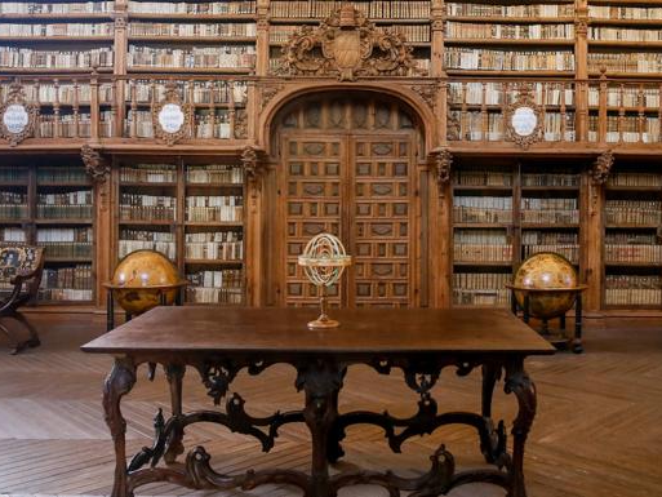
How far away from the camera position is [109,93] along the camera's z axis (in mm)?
6826

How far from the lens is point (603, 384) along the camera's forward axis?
441cm

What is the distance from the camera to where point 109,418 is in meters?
2.34

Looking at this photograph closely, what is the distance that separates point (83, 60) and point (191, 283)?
9.56 ft

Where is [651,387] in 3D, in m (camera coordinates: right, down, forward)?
(2.28, 0.99, 4.32)

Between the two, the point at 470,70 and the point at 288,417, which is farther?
the point at 470,70

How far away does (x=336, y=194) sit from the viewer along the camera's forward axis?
695cm

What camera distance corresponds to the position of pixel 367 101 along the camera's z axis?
23.0 ft

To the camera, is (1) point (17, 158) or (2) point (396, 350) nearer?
(2) point (396, 350)

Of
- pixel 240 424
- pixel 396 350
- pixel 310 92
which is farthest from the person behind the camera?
pixel 310 92

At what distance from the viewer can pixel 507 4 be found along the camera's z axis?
281 inches

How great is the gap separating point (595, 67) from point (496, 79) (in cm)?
138

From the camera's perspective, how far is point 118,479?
239cm

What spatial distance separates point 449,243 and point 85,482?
16.1 feet

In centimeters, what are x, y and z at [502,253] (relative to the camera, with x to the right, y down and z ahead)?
(192, 6, 677)

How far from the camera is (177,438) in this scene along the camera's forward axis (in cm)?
288

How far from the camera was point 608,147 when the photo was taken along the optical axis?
6.36 metres

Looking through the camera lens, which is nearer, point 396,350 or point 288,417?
point 396,350

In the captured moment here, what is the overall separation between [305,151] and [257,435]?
4.66 metres

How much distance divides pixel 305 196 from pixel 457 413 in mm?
4408

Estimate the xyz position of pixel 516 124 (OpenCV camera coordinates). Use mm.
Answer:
(1977, -1318, 6432)

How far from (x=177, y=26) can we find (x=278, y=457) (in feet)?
18.7

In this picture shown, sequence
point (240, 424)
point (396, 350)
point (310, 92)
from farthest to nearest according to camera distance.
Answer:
point (310, 92) > point (240, 424) > point (396, 350)
